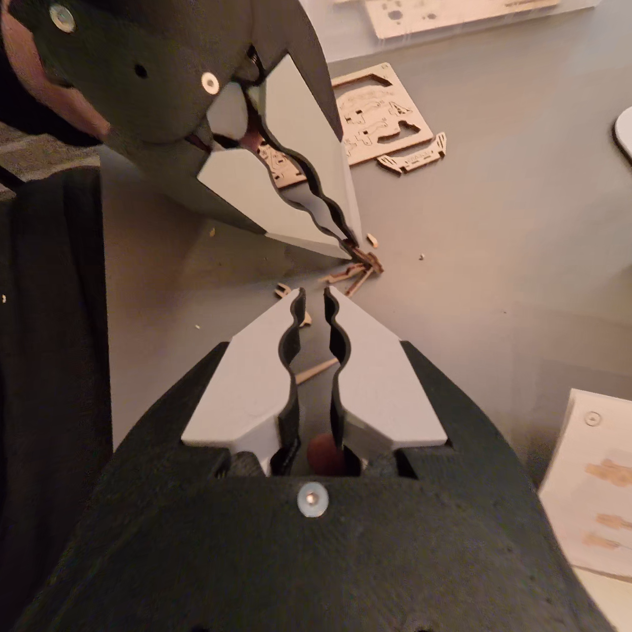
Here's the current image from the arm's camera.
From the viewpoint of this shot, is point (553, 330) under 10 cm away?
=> No
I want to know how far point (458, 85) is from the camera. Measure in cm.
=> About 22.5 cm
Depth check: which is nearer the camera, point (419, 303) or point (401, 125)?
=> Point (419, 303)
